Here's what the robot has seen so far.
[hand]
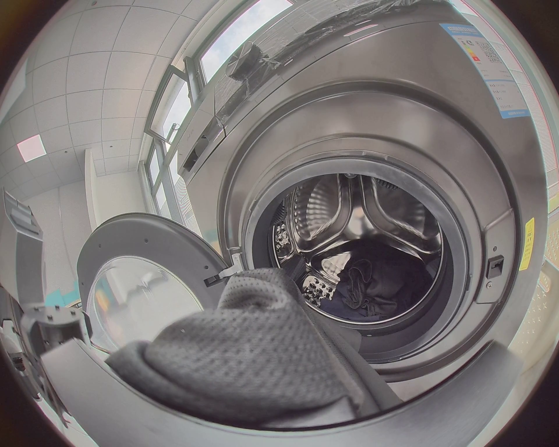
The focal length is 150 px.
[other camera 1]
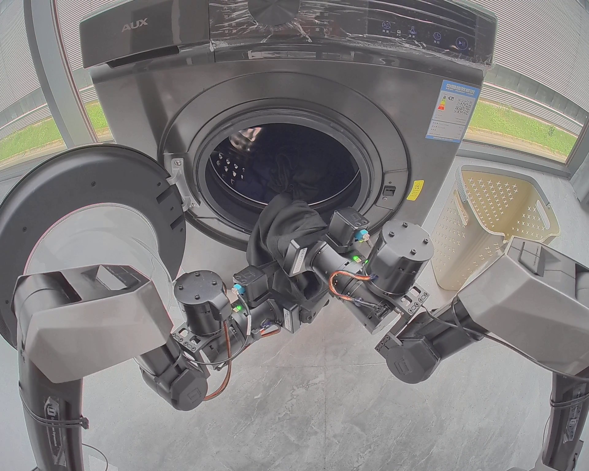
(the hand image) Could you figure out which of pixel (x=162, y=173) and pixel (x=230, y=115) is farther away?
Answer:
pixel (x=162, y=173)
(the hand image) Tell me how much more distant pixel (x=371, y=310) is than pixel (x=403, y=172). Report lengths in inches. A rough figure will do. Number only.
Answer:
6
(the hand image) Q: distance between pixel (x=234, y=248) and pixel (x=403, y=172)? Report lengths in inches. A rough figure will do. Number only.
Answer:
11
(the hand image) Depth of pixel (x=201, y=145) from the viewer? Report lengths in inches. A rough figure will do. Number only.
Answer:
10
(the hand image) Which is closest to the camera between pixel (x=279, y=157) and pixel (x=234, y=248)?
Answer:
pixel (x=279, y=157)
